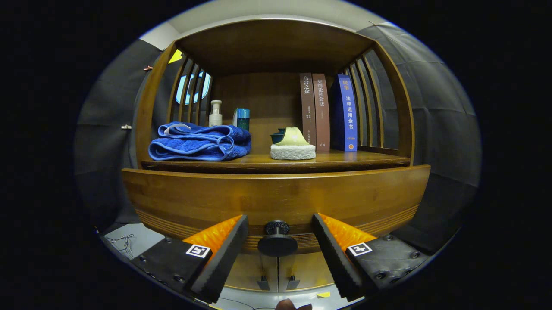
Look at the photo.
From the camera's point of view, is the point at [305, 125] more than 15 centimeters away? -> Yes
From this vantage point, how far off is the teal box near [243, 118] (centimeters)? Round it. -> Roughly 37 centimeters.
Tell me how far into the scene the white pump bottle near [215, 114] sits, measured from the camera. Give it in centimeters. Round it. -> 37 centimeters from the camera.
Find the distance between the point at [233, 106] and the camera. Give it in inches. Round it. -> The point at [233, 106] sits about 19 inches away.
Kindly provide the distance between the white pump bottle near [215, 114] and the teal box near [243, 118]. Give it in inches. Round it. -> Just about 4 inches.
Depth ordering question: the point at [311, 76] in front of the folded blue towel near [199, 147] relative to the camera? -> No
